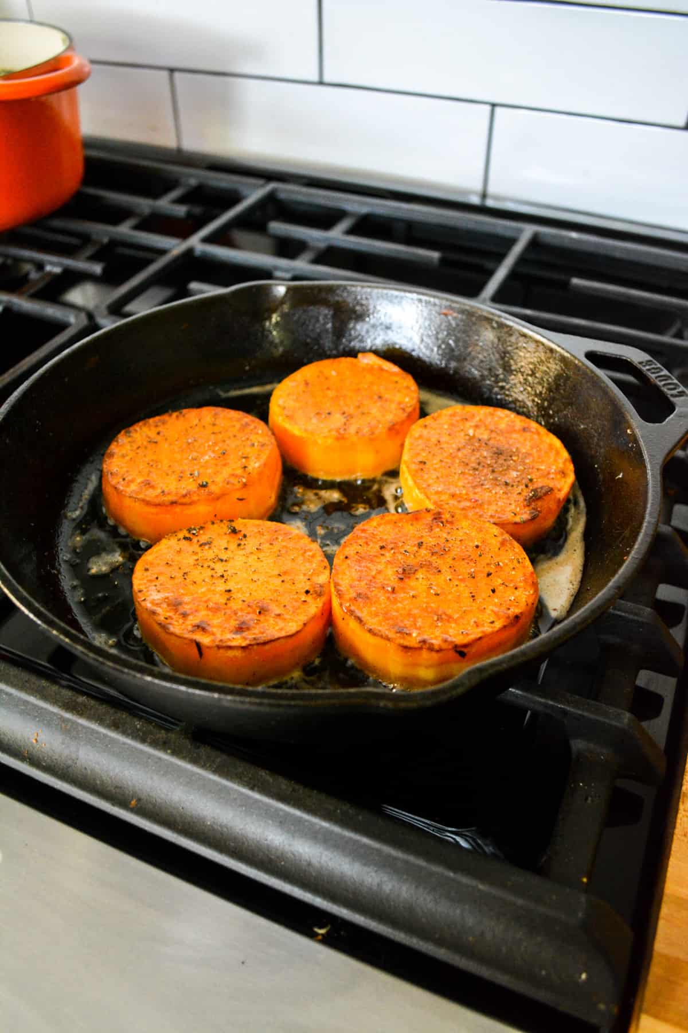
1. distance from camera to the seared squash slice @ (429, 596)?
The seared squash slice @ (429, 596) has a depth from the camera of 55.1 centimetres.
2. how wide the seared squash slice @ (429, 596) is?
The span of the seared squash slice @ (429, 596) from edge to edge is 9.3 centimetres.
